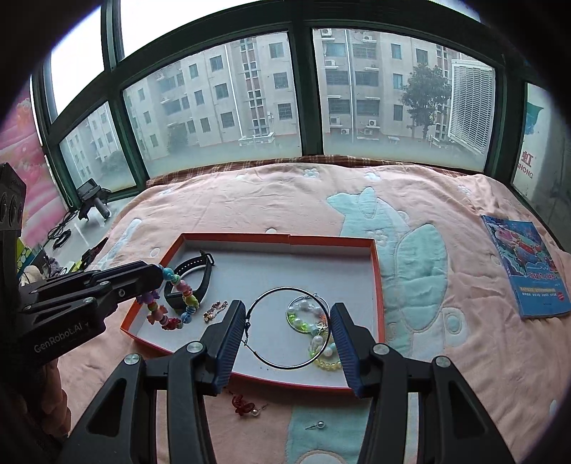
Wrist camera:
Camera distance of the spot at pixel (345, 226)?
34.9 cm
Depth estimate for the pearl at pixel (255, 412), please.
15.7 cm
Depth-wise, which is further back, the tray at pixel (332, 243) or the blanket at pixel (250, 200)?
the blanket
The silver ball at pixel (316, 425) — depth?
14.3 cm
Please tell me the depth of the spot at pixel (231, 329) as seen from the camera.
9.3 cm
